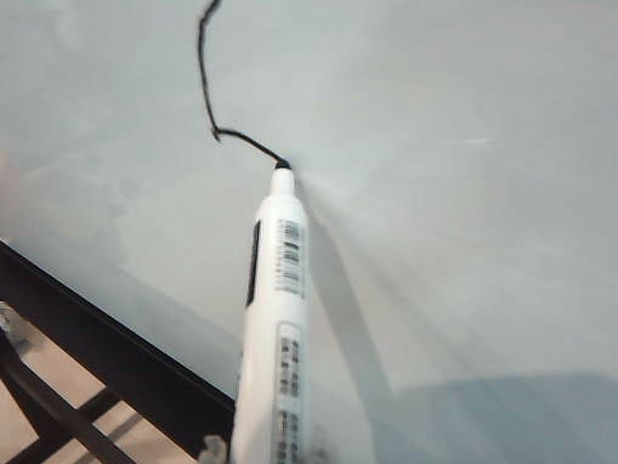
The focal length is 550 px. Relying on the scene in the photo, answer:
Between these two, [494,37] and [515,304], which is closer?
[494,37]

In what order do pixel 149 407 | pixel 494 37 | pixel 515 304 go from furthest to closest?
pixel 149 407, pixel 515 304, pixel 494 37

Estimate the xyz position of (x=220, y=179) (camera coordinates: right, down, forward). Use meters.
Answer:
(-0.034, -0.020, 0.211)

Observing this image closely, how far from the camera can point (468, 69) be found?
0.391 feet

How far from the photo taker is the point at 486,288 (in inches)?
5.81

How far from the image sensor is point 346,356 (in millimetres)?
213

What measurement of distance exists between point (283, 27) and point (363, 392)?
140 mm

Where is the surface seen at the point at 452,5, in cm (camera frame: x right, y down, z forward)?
(2.9, -4.6, 11.4)

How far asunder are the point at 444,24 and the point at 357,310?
10.4 cm

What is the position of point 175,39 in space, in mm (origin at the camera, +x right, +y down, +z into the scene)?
(-44, -63, 185)

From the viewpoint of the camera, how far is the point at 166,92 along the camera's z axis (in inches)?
8.11

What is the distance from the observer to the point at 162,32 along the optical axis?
0.620 ft

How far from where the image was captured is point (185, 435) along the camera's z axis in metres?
0.329

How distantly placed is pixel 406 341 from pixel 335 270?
3.4 centimetres

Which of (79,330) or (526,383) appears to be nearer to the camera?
(526,383)

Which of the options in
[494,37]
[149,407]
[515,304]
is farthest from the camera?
[149,407]

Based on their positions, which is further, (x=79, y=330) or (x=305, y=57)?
(x=79, y=330)

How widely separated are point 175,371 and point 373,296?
0.228m

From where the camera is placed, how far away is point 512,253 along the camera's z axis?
136mm

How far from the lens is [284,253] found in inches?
5.22

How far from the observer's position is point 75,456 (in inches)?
46.55

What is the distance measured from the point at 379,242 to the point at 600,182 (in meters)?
0.068
